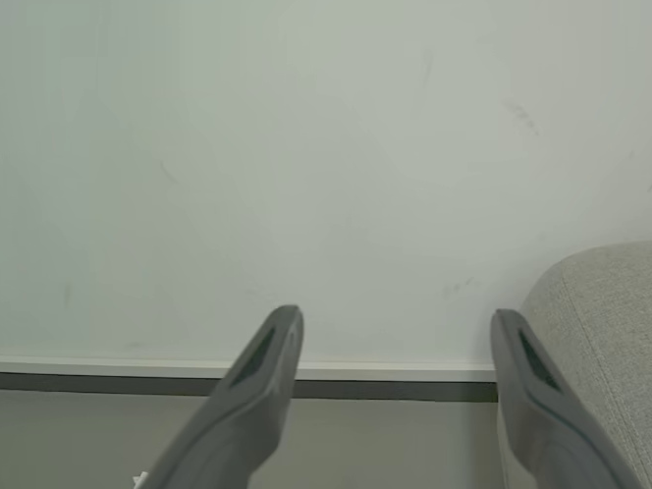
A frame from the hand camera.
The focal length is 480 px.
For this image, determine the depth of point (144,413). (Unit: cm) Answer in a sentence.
Point (144,413) appears at a camera distance of 79.0 cm.
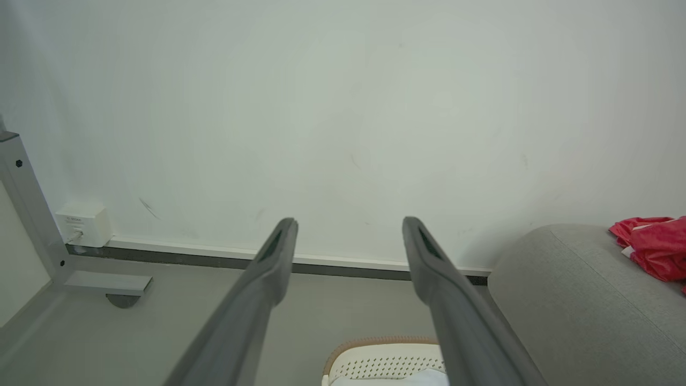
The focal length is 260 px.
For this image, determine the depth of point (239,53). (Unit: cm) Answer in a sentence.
Point (239,53) appears at a camera distance of 48.5 cm.
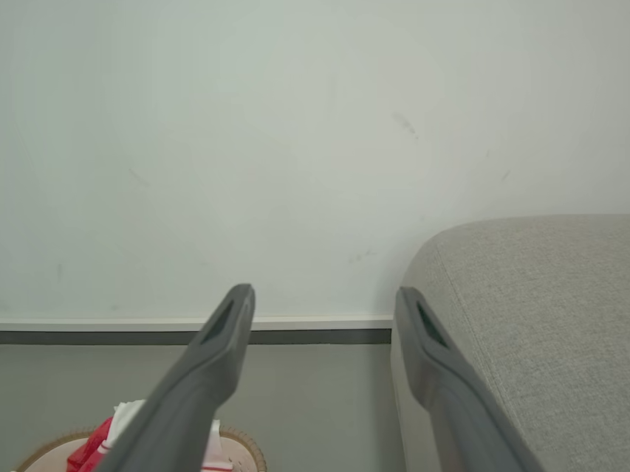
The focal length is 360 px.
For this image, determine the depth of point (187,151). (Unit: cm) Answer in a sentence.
Point (187,151) appears at a camera distance of 58.0 cm.
